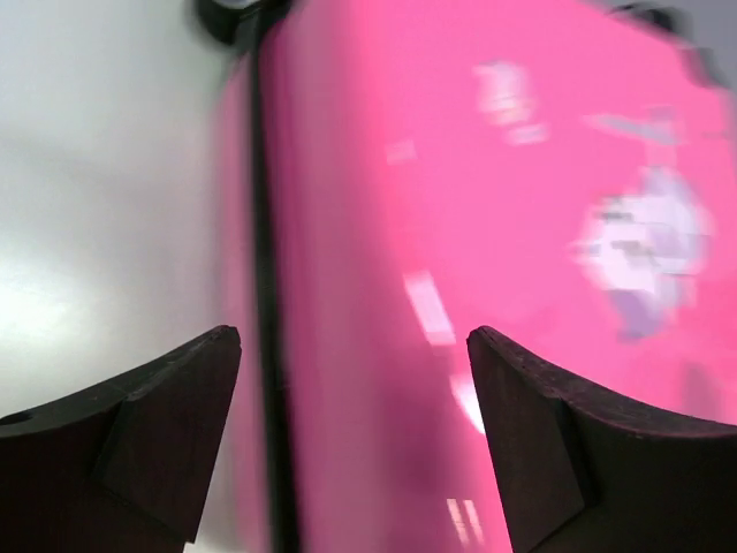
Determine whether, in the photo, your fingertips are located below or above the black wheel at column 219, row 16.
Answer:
Below.
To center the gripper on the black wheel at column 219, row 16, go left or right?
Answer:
left
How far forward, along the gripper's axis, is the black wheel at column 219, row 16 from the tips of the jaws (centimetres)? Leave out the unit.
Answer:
29.2
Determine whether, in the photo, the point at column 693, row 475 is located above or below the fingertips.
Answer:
Below.
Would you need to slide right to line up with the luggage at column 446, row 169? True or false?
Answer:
True.
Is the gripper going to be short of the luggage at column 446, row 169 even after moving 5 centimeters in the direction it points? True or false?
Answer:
True.
